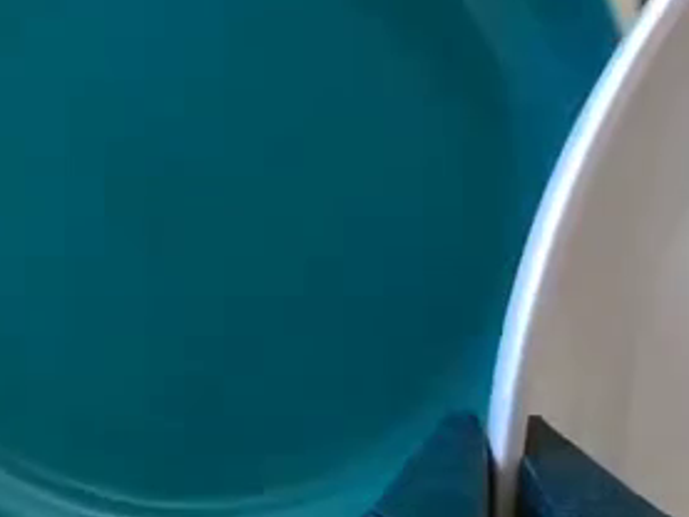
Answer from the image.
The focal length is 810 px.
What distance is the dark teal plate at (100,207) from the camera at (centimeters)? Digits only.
19.3
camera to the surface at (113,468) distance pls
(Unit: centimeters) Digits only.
18.6
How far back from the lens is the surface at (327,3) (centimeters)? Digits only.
20.1
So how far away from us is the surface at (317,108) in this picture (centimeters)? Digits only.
20.0
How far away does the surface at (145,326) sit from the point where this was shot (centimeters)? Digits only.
19.2
